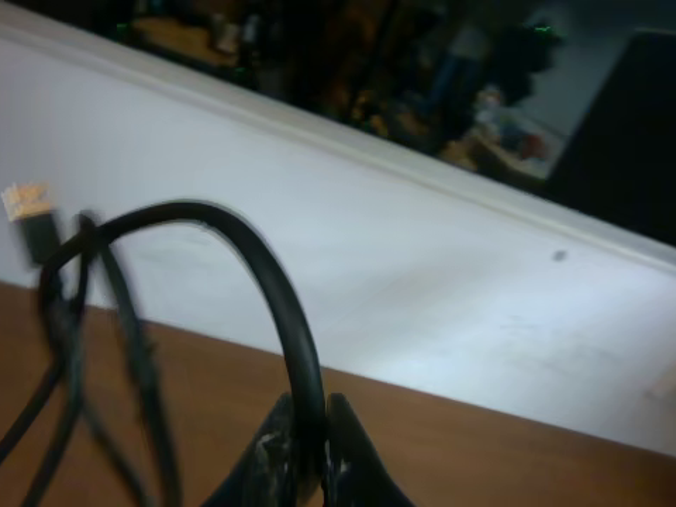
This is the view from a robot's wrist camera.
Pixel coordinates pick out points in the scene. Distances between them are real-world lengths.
Going straight from the spot at x=269, y=397 to the spot at x=458, y=207 covers 0.397m.
From where the picture was taken, the spot at x=458, y=207 is about 0.660m away.
Looking through the camera, the spot at x=559, y=365 is about 0.828m away.
Relative to the camera, the spot at x=568, y=372 sits at a depth of 0.839m.
Relative to the camera, the spot at x=654, y=75 sits at a depth of 0.644m.
A string stretched from the spot at x=55, y=42 to the spot at x=654, y=75 would measure 0.779m.
